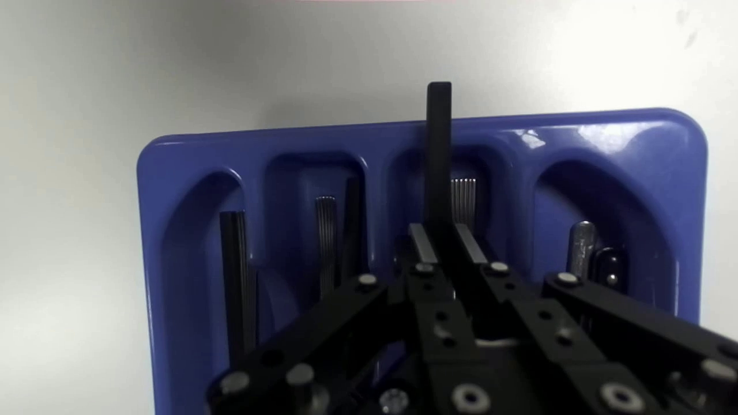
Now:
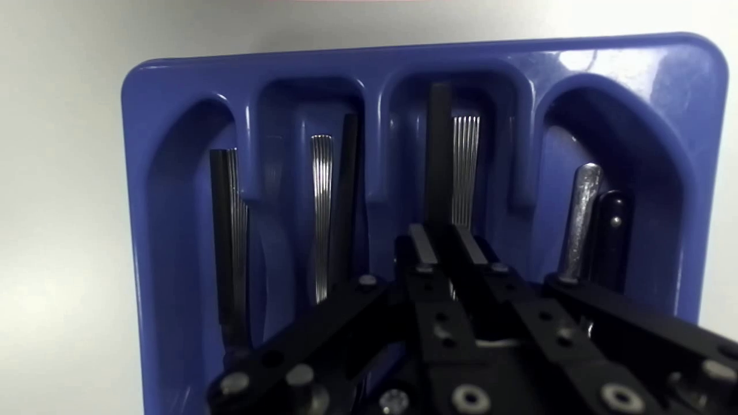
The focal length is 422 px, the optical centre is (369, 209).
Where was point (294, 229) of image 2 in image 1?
[301, 287]
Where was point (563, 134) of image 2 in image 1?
[556, 198]
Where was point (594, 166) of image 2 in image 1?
[588, 223]
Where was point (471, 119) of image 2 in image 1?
[467, 180]
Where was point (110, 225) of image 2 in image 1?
[124, 283]
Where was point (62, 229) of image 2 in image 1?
[78, 287]
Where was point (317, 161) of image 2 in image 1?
[322, 220]
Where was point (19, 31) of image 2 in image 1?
[40, 103]
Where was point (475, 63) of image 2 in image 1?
[468, 137]
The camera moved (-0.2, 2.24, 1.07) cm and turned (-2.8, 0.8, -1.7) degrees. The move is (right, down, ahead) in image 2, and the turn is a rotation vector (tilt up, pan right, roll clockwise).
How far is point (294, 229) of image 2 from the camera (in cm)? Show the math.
Same point in image 1: (301, 287)
Lens distortion: small
Without the rotation = (301, 287) rotated by (2.8, -0.8, 1.7) degrees = (294, 264)
Disparity in y = 264 − 229 = 35 px
Pixels from centre = 264 − 209 = 55 px
Depth = (focal length × move down − pixels from centre × move ahead) / disparity = (422 × 2.24 − 55 × 1.07) / 35 = (945.28 − 58.85) / 35 = 886.43 / 35 = 25.3 cm
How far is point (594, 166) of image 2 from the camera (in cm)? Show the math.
Same point in image 1: (588, 223)
Lens distortion: small
Without the rotation = (588, 223) rotated by (2.8, -0.8, 1.7) degrees = (580, 209)
Disparity in y = 209 − 166 = 43 px
Pixels from centre = 209 − 209 = 0 px
Depth = (focal length × move down − pixels from centre × move ahead) / disparity = (422 × 2.24 − 0 × 1.07) / 43 = (945.28 − 0) / 43 = 945.28 / 43 = 22.0 cm
